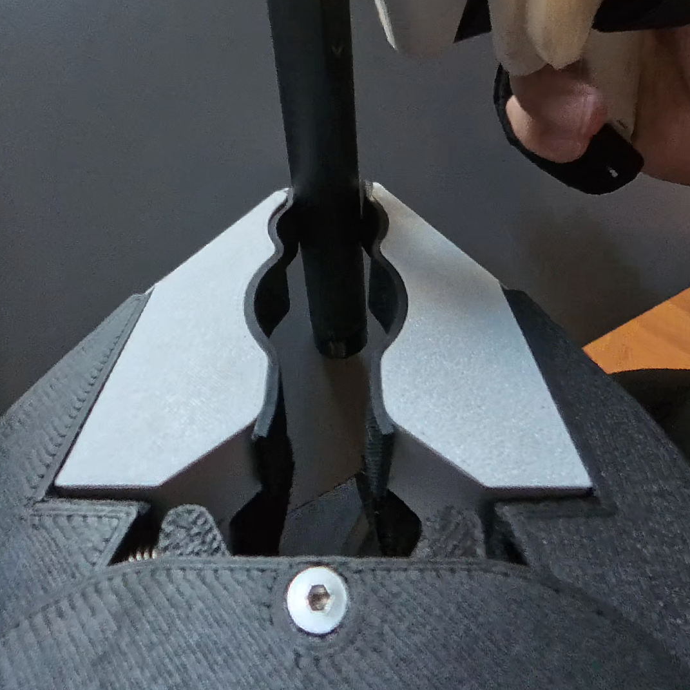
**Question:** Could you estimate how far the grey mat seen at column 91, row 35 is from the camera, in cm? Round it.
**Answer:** It's about 14 centimeters away.

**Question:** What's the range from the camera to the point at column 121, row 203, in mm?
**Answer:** Roughly 143 millimeters.

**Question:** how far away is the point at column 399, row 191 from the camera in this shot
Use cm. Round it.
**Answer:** Maybe 18 centimeters.

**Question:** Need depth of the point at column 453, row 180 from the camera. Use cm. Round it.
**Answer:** 19 centimeters from the camera.

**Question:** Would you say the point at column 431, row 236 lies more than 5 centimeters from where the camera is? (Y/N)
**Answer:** Y.

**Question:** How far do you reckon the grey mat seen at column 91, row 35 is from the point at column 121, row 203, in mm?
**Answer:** About 54 millimeters, straight-line.

